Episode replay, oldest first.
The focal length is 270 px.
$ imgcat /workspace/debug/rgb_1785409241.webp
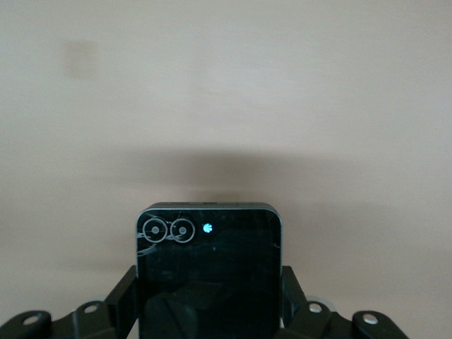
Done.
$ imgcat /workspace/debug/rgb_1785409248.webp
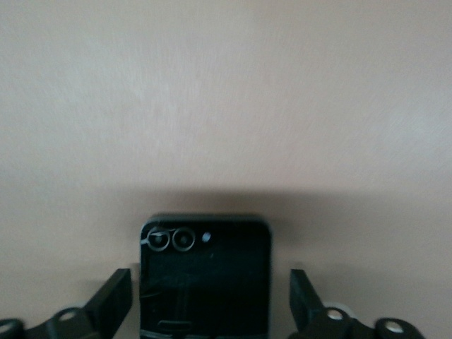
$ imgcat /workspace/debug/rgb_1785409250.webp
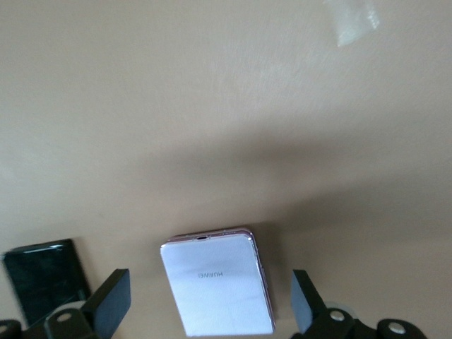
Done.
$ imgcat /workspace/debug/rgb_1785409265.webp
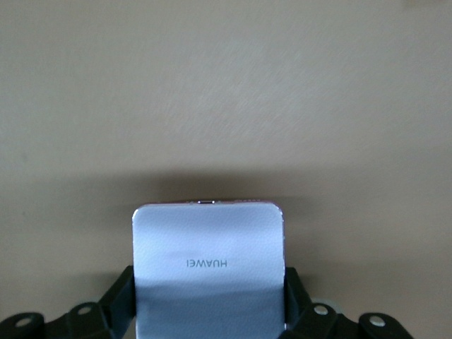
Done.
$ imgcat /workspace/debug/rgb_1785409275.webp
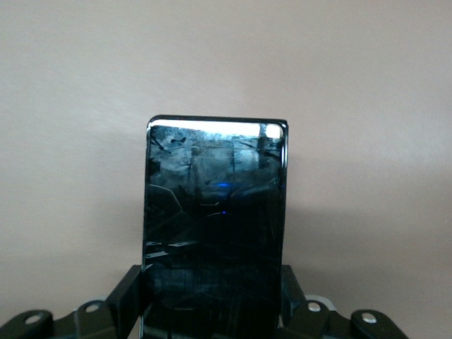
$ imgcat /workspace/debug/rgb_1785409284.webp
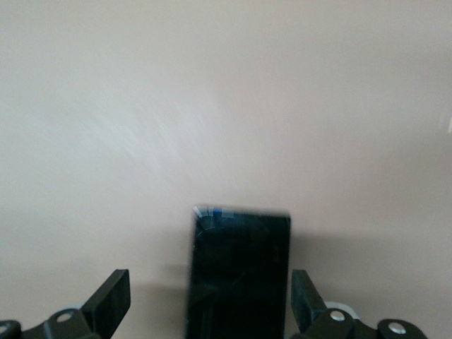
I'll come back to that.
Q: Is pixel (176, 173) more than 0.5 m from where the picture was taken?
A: no
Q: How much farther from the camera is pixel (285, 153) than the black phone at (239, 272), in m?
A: 0.043 m
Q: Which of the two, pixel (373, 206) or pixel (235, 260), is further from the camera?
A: pixel (373, 206)
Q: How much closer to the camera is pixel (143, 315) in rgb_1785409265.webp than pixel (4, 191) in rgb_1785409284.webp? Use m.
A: 0.072 m
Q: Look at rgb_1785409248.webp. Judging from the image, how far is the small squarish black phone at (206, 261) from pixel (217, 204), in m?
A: 0.036 m
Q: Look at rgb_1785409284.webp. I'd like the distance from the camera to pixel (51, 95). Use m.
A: 0.208 m
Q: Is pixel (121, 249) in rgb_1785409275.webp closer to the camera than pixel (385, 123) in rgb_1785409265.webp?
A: no
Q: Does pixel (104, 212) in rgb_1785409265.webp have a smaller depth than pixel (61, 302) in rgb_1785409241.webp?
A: yes
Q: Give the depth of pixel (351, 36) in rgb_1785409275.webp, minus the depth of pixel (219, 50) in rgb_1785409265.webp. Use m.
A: 0.056 m
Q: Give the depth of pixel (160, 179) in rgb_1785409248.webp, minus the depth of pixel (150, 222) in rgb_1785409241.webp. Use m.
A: 0.028 m
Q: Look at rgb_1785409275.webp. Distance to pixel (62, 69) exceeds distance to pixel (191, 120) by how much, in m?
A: 0.051 m
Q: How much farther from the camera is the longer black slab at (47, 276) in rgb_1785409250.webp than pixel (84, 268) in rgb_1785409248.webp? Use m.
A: 0.092 m
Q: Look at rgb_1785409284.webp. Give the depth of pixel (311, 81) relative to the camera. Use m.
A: 0.211 m
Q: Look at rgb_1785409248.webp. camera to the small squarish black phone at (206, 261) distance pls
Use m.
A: 0.131 m
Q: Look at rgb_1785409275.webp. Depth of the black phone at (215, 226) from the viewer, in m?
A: 0.136 m
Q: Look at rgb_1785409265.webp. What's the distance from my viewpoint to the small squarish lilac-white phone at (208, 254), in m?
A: 0.130 m
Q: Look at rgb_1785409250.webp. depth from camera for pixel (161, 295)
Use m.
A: 0.240 m
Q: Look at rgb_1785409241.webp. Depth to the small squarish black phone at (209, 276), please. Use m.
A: 0.129 m
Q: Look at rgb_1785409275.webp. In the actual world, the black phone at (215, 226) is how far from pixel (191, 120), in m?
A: 0.053 m
